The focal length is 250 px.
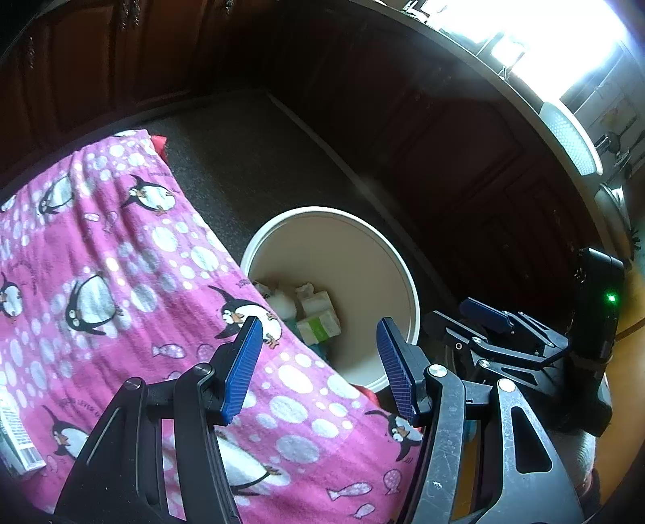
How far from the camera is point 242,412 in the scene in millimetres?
128

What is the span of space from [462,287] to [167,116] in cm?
161.6

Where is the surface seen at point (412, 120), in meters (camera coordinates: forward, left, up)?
(0.768, -0.344, 0.532)

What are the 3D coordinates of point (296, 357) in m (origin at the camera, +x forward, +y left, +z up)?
(0.170, 0.017, -0.067)

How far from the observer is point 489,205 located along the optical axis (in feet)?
2.373

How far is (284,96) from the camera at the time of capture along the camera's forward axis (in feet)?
3.654

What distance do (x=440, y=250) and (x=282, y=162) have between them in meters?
0.784

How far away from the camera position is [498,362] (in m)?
0.119

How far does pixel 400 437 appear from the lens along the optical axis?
134mm

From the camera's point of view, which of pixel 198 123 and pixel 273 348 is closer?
pixel 273 348

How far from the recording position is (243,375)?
0.086 m

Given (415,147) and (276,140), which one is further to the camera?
(276,140)

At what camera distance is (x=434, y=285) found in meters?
1.045

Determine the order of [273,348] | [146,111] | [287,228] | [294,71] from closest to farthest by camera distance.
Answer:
[273,348]
[287,228]
[146,111]
[294,71]

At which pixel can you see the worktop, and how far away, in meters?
[121, 250], 0.150 meters

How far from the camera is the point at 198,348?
5.66 inches

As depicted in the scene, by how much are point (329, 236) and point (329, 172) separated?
801 mm

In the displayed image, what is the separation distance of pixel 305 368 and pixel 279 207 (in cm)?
81.7
